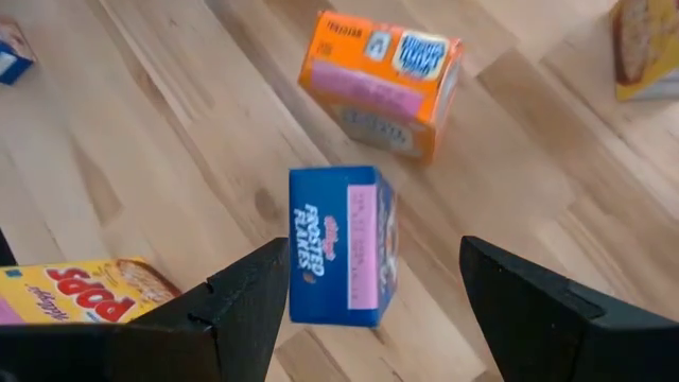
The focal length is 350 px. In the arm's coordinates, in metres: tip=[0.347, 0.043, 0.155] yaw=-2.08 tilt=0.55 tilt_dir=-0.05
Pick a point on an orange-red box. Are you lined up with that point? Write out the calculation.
Orange-red box: pixel (380, 86)
Going straight down, the gripper lands at: (415, 242)
Offset right in the image ≈ -0.006 m
Offset up in the image ≈ 0.072 m
Image right, in the arm's axes = (cos(yaw), sin(yaw)) = (cos(-2.08), sin(-2.08)) = (-0.487, -0.873)
Image up, in the arm's axes = (-sin(yaw), cos(yaw)) = (0.873, -0.487)
Move = offset right × image right + offset up × image up = -0.006 × (-0.487, -0.873) + 0.072 × (0.873, -0.487) = (0.066, -0.030) m
New position = tip + move = (0.347, 0.043) + (0.066, -0.030) = (0.413, 0.013) m
Distance to move = √(0.066² + (-0.030)²) = 0.072 m
Lined up (within 0.02 m)? 0.072 ≥ 0.02, so no
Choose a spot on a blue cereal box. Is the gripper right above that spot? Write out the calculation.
Blue cereal box: pixel (341, 243)
Going straight down, the gripper lands at: (415, 242)
Offset right in the image ≈ -0.025 m
Offset up in the image ≈ 0.001 m
Image right, in the arm's axes = (cos(yaw), sin(yaw)) = (cos(-2.08), sin(-2.08)) = (-0.487, -0.873)
Image up, in the arm's axes = (-sin(yaw), cos(yaw)) = (0.873, -0.487)
Move = offset right × image right + offset up × image up = -0.025 × (-0.487, -0.873) + 0.001 × (0.873, -0.487) = (0.013, 0.021) m
New position = tip + move = (0.347, 0.043) + (0.013, 0.021) = (0.360, 0.064) m
Distance to move = √(0.013² + 0.021²) = 0.025 m
Lined up (within 0.02 m)? 0.025 ≥ 0.02, so no
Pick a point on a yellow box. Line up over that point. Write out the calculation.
Yellow box: pixel (74, 292)
Going straight down, the gripper lands at: (415, 242)
Offset right in the image ≈ -0.222 m
Offset up in the image ≈ -0.036 m
Image right, in the arm's axes = (cos(yaw), sin(yaw)) = (cos(-2.08), sin(-2.08)) = (-0.487, -0.873)
Image up, in the arm's axes = (-sin(yaw), cos(yaw)) = (0.873, -0.487)
Move = offset right × image right + offset up × image up = -0.222 × (-0.487, -0.873) + (-0.036) × (0.873, -0.487) = (0.077, 0.211) m
New position = tip + move = (0.347, 0.043) + (0.077, 0.211) = (0.424, 0.254) m
Distance to move = √(0.077² + 0.211²) = 0.225 m
Lined up already (within 0.02 m)? 0.225 ≥ 0.02, so no
